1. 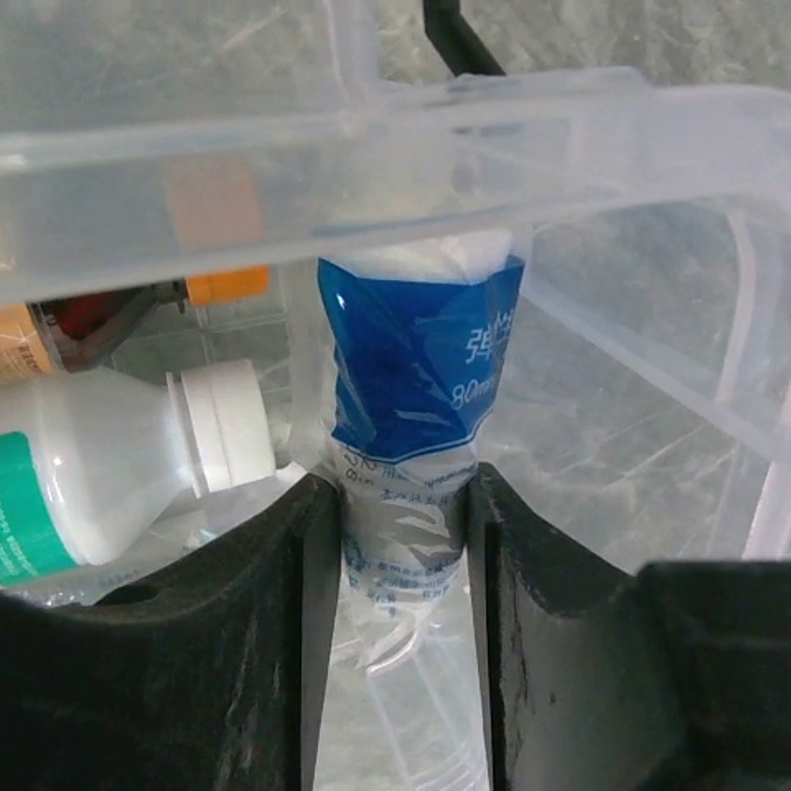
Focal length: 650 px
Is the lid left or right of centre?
left
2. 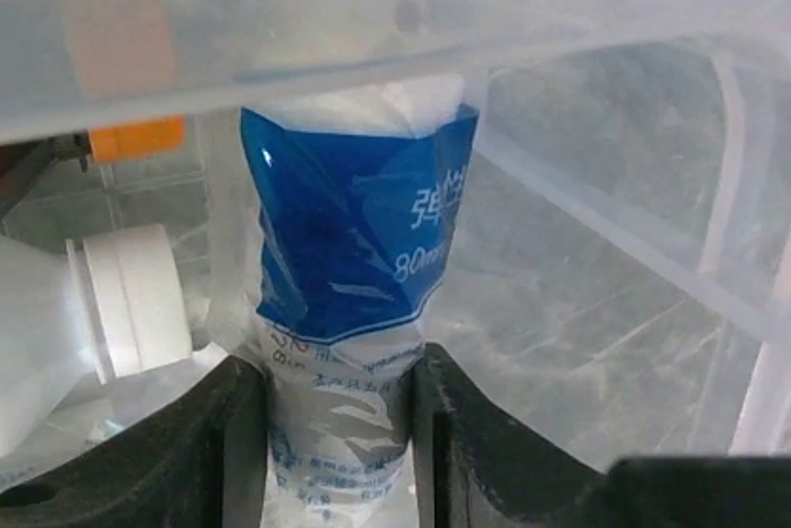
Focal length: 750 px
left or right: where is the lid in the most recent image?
left
